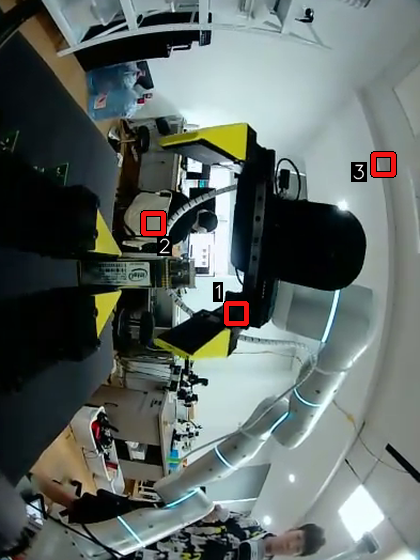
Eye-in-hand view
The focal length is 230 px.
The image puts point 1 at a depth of 0.15 m.
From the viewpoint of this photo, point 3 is 1.32 m away.
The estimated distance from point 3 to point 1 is 2.15 m.
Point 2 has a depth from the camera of 1.81 m.
